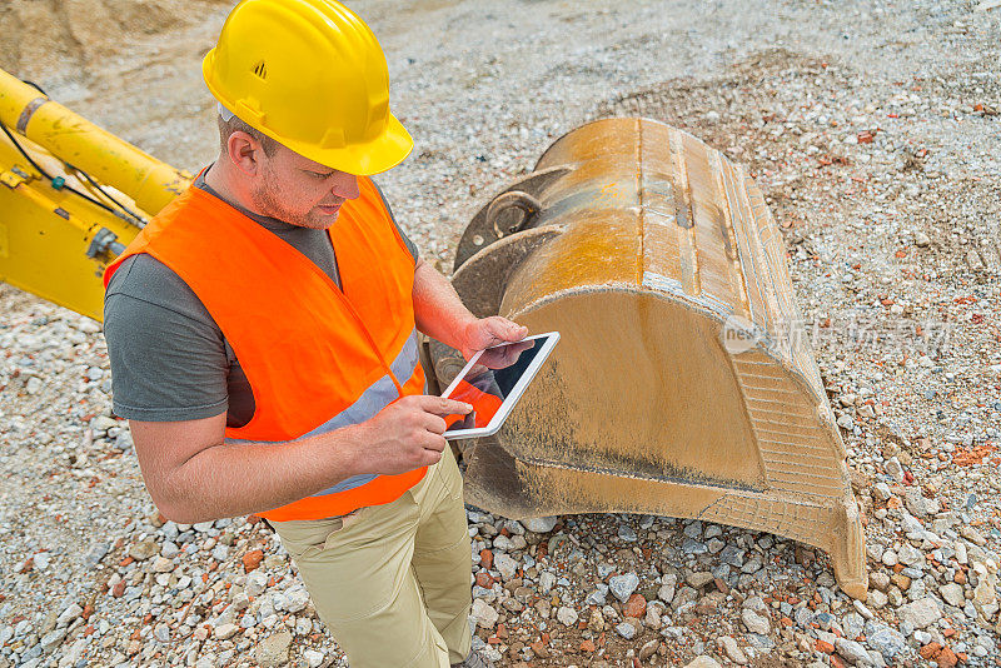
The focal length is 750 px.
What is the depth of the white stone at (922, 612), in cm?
272.1
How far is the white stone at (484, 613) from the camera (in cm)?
297.7
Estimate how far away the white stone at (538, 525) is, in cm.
324.4
